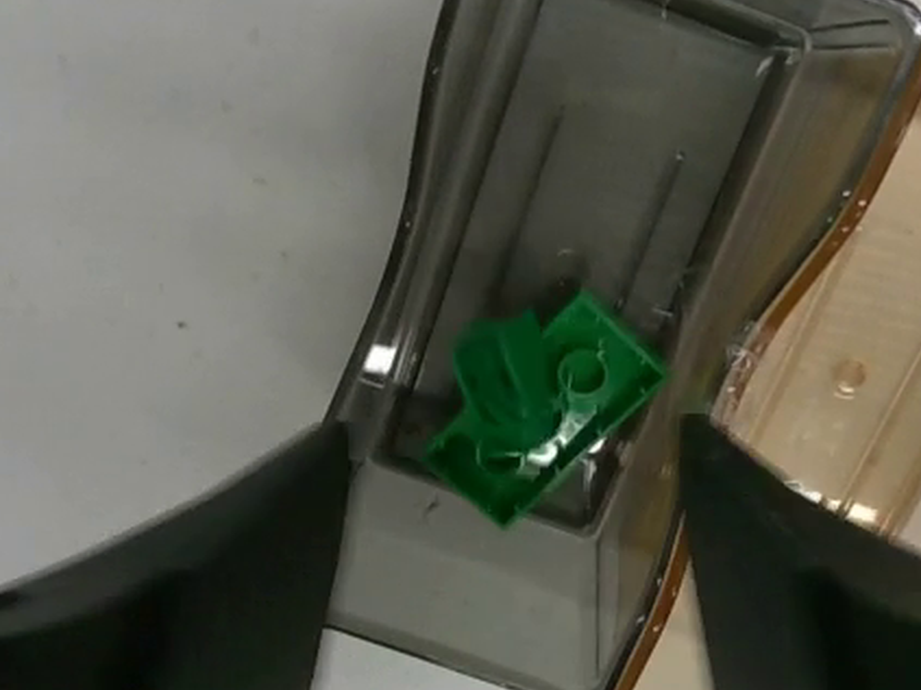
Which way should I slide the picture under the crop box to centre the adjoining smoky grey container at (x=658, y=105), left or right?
Left

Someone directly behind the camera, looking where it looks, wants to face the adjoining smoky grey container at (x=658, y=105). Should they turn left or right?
Right

